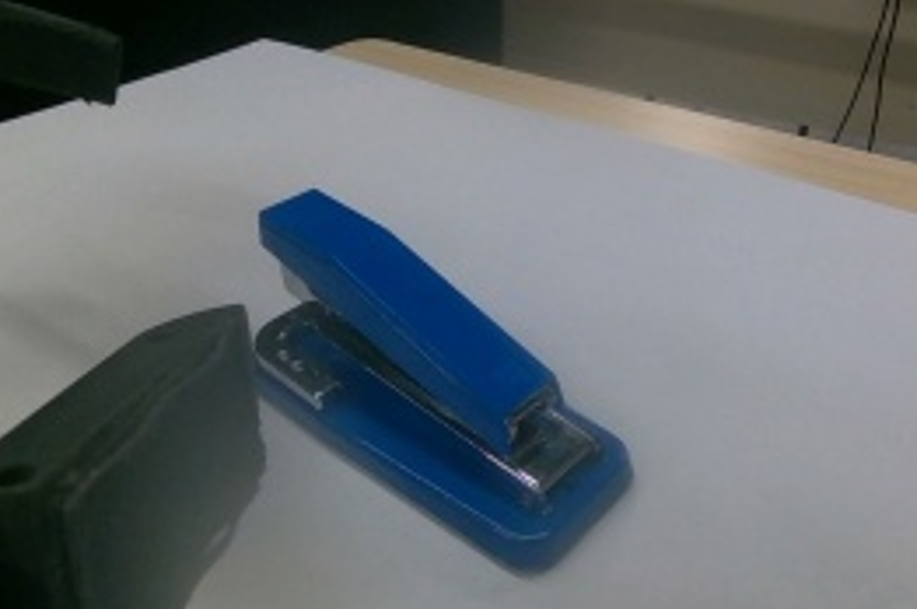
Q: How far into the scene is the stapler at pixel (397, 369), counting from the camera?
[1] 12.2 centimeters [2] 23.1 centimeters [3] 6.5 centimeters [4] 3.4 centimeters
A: 2
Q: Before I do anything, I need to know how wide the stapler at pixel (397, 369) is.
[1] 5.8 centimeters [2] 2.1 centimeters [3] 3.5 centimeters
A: 1
